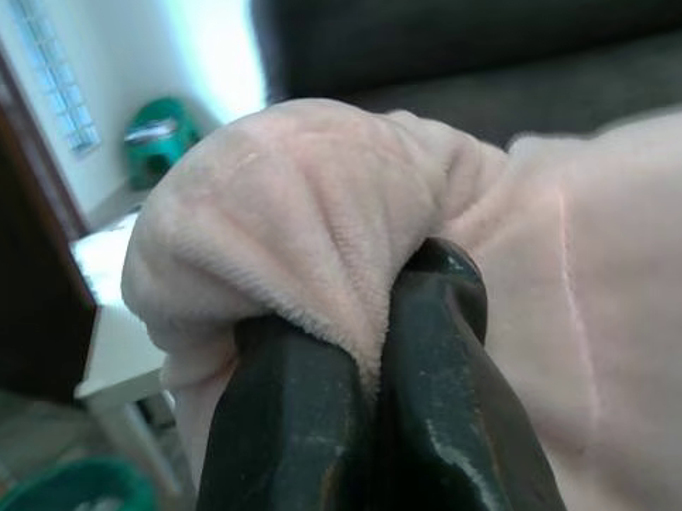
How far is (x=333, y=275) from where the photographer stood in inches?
2.70

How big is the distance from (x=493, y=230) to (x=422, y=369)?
58mm

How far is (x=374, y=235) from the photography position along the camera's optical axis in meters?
0.074

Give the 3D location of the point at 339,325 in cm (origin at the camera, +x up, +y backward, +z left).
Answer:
(-0.8, -6.6, 0.0)

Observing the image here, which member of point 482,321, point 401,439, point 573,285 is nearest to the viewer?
point 401,439

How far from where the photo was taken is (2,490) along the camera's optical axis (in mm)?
940

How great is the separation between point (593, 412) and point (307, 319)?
55 mm

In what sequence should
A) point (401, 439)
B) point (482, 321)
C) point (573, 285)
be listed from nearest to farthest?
point (401, 439) → point (482, 321) → point (573, 285)

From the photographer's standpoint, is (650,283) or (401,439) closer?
(401,439)

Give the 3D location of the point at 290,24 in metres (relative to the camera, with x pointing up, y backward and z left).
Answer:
(0.290, -0.709, 0.064)

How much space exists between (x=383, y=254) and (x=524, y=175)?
62 millimetres

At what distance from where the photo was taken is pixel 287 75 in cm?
72.6

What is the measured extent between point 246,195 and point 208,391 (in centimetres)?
4.1

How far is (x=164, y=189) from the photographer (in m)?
0.084

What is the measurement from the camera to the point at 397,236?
0.255 ft

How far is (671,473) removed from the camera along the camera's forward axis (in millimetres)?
87

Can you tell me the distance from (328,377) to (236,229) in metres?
0.025

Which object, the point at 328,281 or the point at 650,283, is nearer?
the point at 328,281

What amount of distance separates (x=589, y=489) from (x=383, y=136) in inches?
2.45

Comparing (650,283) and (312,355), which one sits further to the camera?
(650,283)

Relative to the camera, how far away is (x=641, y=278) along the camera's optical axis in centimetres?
10.0

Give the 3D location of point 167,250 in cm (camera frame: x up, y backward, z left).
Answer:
(0.1, -7.8, 2.4)

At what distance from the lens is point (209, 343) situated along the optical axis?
8.6 centimetres
